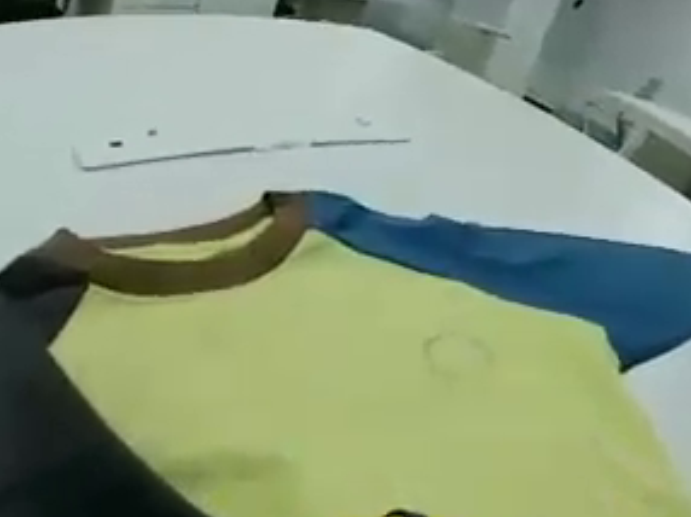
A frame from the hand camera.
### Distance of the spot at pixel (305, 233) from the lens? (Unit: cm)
Estimated at 27.2 centimeters.

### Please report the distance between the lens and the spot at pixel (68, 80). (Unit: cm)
It's about 43.8 centimeters away.

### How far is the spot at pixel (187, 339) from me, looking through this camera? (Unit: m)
Maybe 0.194 meters.

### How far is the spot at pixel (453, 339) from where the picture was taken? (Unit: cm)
It's 22.9 centimeters away.

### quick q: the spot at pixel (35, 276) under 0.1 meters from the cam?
no

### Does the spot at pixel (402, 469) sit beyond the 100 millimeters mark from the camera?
yes

